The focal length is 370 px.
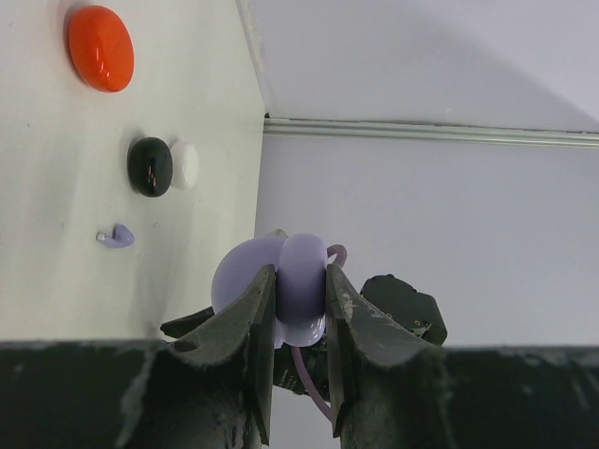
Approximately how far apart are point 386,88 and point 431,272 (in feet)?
1.429

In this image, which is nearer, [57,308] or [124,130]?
[57,308]

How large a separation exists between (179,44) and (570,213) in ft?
3.116

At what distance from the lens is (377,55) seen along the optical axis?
0.692 metres

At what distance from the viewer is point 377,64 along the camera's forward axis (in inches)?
28.26

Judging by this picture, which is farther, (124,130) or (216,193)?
(216,193)

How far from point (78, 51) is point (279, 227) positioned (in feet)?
2.340

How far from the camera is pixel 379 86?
31.11 inches

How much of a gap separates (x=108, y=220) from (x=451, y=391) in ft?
0.901

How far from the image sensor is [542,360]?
3.3 cm

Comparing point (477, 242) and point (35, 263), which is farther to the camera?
point (477, 242)

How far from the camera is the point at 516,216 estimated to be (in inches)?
35.01

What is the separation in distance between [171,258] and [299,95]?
22.99 inches

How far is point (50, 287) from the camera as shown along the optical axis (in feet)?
0.692

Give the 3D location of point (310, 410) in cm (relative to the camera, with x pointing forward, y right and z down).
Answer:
(83.5, 2.5, 42.3)

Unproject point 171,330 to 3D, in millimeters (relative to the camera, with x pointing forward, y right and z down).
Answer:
(350, -121, 100)

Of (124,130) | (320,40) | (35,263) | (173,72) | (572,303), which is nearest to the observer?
(35,263)

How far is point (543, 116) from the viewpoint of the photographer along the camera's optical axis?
86.2 cm

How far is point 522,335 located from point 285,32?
0.826 m

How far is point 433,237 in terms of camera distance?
2.917ft

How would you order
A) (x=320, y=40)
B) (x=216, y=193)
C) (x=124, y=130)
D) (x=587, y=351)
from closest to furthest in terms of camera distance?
(x=587, y=351), (x=124, y=130), (x=216, y=193), (x=320, y=40)

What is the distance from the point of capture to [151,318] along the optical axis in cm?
34.2

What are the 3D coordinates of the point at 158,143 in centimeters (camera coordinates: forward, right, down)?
(30.0, -11.4, -6.6)
